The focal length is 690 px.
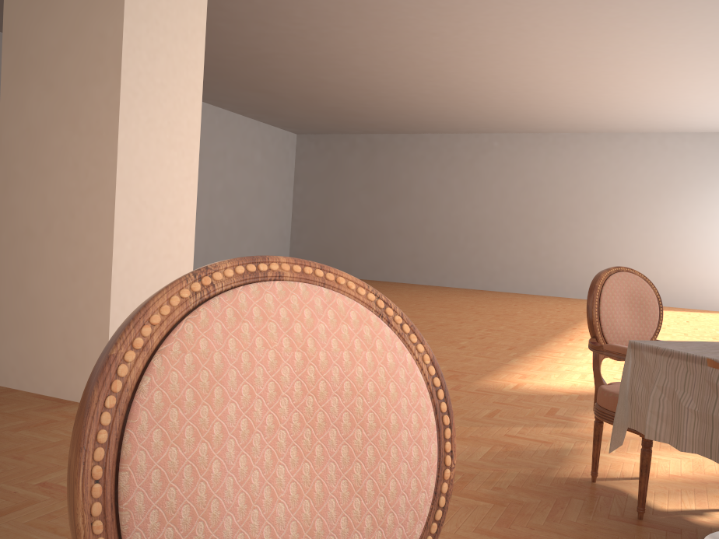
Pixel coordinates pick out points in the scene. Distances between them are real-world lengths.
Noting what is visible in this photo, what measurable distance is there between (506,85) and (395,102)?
2.84 meters

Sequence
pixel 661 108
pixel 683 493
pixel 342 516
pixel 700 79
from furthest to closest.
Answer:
pixel 661 108 > pixel 700 79 > pixel 683 493 > pixel 342 516

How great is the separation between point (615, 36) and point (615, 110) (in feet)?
16.1

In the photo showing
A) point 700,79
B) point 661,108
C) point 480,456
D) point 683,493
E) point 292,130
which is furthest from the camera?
point 292,130

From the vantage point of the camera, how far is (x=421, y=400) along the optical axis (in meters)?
0.71

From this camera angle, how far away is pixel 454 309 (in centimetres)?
1115

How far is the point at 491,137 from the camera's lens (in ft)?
57.7

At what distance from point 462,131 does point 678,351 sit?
16.0 meters

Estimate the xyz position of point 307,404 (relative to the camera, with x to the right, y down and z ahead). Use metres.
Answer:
(-0.05, 0.13, 0.65)

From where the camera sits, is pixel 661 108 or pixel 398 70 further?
pixel 661 108

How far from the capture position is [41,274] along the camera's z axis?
383cm

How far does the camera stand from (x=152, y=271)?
3.88m

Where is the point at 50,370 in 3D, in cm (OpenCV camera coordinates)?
(-170, 56, 380)

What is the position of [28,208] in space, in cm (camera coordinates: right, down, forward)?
(-184, -34, 387)

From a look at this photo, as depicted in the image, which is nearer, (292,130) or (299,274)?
(299,274)

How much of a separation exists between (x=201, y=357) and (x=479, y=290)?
1715 cm

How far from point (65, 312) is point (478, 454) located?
2309mm

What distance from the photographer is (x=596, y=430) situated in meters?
2.91

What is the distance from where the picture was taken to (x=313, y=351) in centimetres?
66

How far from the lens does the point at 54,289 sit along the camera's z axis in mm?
3790

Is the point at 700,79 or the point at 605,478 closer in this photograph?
the point at 605,478

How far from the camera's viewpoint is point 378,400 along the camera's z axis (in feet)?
2.23

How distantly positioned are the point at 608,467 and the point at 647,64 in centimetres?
907
